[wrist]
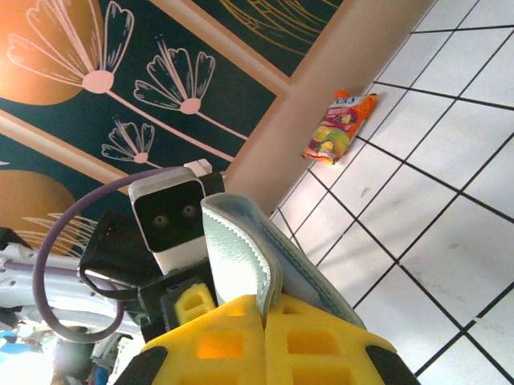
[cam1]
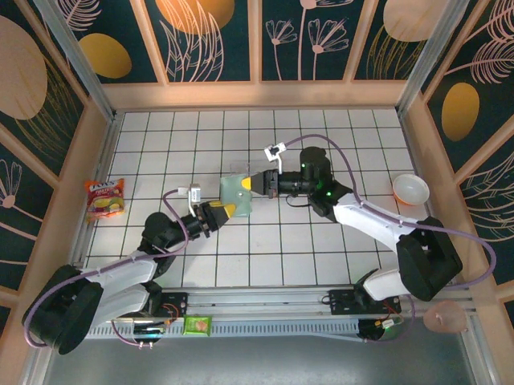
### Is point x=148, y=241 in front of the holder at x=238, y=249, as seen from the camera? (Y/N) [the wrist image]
N

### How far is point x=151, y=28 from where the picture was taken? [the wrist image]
Estimated at 55.6 cm.

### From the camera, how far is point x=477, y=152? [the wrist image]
Its depth is about 33.9 cm.

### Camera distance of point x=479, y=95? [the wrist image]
That's 37.2 cm.

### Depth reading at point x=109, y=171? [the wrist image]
Somewhere near 64.9 cm.

